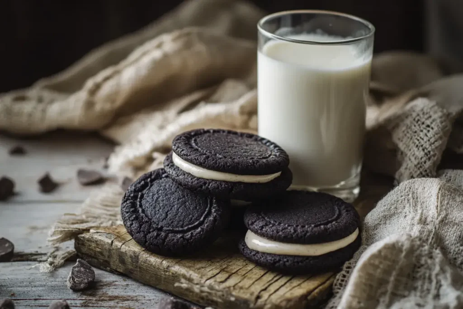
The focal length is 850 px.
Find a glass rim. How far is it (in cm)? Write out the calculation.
Pixel: (319, 12)
Edges: (257, 24), (374, 29)
Apparent size = √((374 − 257)² + (29 − 24)²) = 117 px
Real size ≈ 7.2 cm
Depth = focal length × real size / apparent size = 850 × 7.2 / 117 = 52.3 cm
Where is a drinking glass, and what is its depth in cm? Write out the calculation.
Pixel: (315, 95)
Edges: (306, 10), (328, 192)
Apparent size = √((328 − 306)² + (192 − 10)²) = 183 px
Real size ≈ 11.1 cm
Depth = focal length × real size / apparent size = 850 × 11.1 / 183 = 51.6 cm
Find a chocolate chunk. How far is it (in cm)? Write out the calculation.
Pixel: (81, 276)
Edges: (74, 290), (87, 263)
Apparent size = √((87 − 74)² + (290 − 263)²) = 30 px
Real size ≈ 1.6 cm
Depth = focal length × real size / apparent size = 850 × 1.6 / 30 = 45.3 cm
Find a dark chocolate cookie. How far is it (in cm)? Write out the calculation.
Pixel: (229, 186)
Edges: (169, 175), (284, 190)
Apparent size = √((284 − 169)² + (190 − 175)²) = 116 px
Real size ≈ 6.2 cm
Depth = focal length × real size / apparent size = 850 × 6.2 / 116 = 45.4 cm
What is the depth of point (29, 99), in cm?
65.5
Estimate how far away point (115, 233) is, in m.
0.472
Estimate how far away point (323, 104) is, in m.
0.501
